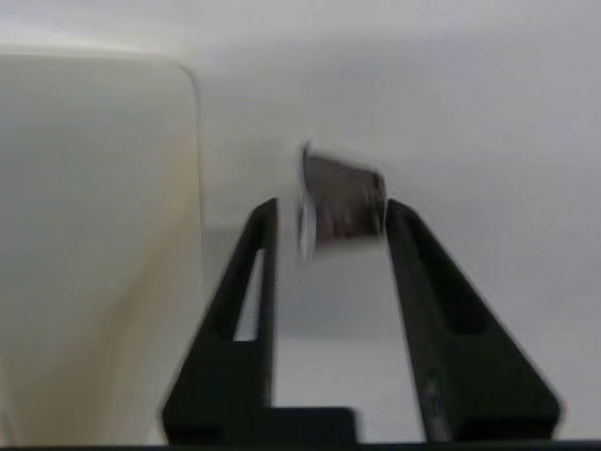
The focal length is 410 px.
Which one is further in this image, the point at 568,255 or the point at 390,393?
the point at 390,393

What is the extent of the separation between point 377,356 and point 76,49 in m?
0.171

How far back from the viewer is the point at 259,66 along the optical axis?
14.1cm

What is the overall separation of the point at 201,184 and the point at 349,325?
8.7cm

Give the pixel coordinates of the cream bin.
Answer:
(54, 218)

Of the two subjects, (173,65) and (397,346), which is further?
(397,346)

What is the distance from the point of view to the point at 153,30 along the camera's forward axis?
0.459ft

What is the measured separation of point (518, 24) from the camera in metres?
0.130

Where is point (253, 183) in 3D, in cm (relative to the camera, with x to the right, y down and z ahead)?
(-1.8, -1.6, 15.7)

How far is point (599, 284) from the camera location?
160 millimetres

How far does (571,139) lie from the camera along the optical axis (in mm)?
142

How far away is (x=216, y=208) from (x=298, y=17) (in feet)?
0.248

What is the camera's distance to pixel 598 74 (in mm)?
133

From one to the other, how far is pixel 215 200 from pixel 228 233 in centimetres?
1.5

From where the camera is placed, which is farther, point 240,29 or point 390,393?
point 390,393

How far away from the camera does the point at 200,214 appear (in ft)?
0.536

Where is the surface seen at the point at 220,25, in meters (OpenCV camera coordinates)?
(-0.027, -0.068, 0.138)

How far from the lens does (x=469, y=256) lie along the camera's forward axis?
0.527 ft
